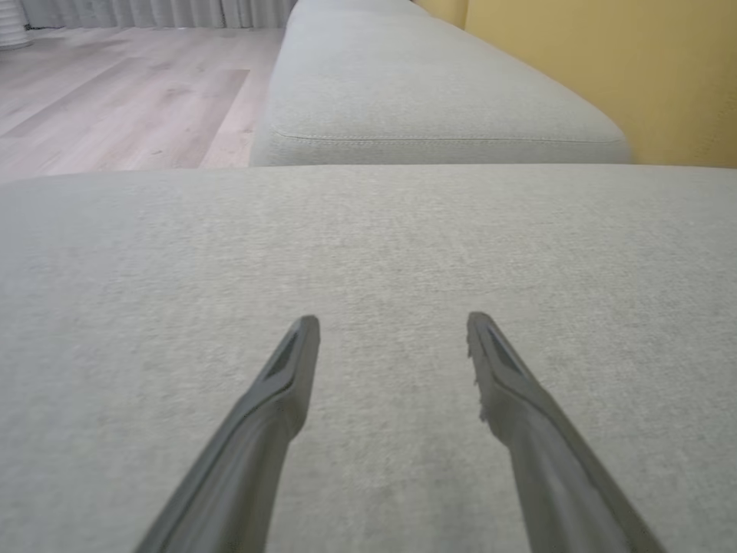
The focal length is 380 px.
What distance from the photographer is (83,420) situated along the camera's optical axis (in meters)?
0.137

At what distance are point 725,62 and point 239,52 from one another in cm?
254.0

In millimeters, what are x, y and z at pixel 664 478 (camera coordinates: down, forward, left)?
(70, 117, -102)

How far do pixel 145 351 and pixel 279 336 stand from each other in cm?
5.5

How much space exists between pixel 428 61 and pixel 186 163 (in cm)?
82.6

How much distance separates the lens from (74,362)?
0.515 ft

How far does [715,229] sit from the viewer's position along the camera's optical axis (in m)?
0.236

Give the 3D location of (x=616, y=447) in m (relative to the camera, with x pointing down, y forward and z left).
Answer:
(0.062, 0.126, -0.089)

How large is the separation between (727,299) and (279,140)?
466 millimetres

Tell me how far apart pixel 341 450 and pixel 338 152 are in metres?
0.410

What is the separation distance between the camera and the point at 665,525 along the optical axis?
107mm

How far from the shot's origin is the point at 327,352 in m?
0.159

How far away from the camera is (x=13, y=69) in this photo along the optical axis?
199.2cm

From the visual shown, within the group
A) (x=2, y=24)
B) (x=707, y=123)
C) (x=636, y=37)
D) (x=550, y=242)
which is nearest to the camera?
(x=550, y=242)

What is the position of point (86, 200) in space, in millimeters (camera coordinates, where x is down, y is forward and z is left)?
(-53, 273, 198)

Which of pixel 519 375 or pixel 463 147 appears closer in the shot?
pixel 519 375

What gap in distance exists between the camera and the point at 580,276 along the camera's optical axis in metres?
0.194

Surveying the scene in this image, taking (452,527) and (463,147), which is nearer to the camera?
(452,527)

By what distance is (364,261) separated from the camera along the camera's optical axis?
0.205 m

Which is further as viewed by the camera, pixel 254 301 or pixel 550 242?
pixel 550 242

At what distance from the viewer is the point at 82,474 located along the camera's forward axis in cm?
12.3

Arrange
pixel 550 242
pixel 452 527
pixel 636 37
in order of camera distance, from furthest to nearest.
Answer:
1. pixel 636 37
2. pixel 550 242
3. pixel 452 527

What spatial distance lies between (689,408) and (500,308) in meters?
0.084
